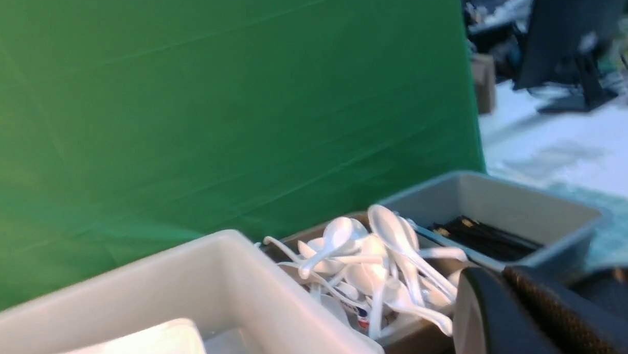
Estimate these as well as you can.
Along the camera's viewing axis, point (203,223) is 69.2 cm out.
The nearer to the camera, of point (189,77) and point (29,28), is point (29,28).
Between point (474,283) and point (47,277), the one closer to the camera is point (474,283).
Of the two, point (199,56) and point (401,330), the one nearest the camera is point (401,330).
